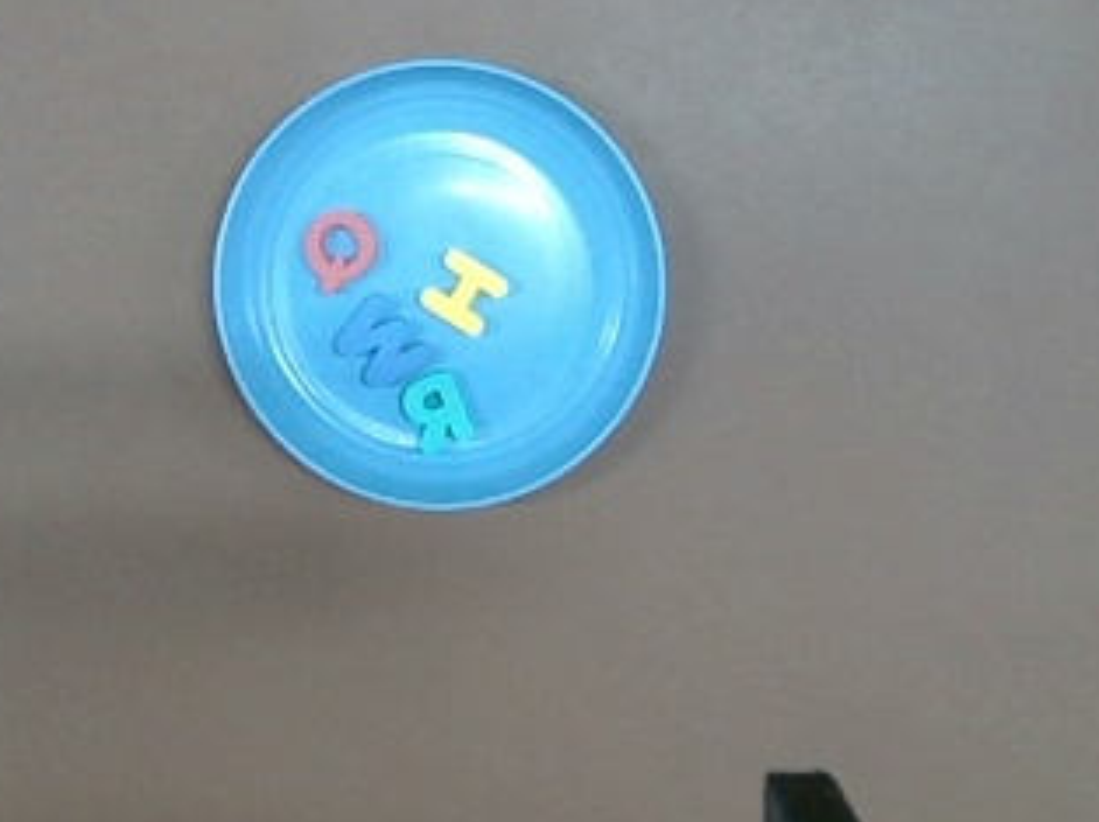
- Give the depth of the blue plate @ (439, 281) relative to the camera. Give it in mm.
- Maybe 612 millimeters.
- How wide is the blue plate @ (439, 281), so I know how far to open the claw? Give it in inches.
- It measures about 8 inches.
